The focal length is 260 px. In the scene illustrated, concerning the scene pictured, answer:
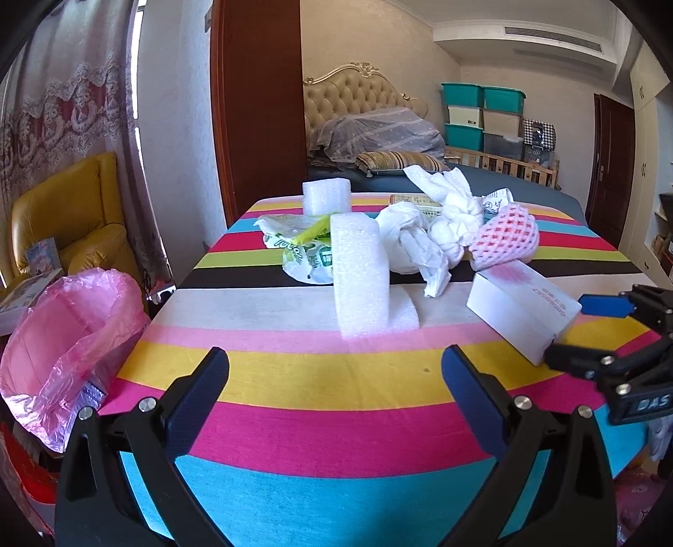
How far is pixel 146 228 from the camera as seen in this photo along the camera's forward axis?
4.167 feet

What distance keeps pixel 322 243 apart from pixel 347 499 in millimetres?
202

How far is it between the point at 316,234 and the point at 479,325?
0.158m

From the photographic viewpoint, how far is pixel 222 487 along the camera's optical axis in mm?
94

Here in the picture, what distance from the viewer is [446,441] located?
4.49 inches

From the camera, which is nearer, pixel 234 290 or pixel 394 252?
pixel 394 252

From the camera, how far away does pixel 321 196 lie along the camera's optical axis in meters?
0.279

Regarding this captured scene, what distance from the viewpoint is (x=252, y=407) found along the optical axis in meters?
0.141

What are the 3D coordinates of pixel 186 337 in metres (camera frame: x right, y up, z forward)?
(-0.129, -0.052, 0.193)

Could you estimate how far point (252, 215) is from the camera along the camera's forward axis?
18.31 inches

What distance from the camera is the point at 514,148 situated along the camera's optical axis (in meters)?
2.375

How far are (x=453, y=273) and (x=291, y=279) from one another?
17.0 centimetres

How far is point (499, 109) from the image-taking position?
7.505 ft

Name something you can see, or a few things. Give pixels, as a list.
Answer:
- pink-lined bin [63,336]

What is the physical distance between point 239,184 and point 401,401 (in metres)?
0.671

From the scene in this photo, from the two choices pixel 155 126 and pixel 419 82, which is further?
pixel 419 82

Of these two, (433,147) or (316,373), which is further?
(433,147)

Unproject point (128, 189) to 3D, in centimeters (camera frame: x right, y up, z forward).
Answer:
(-122.6, 51.6, 111.3)
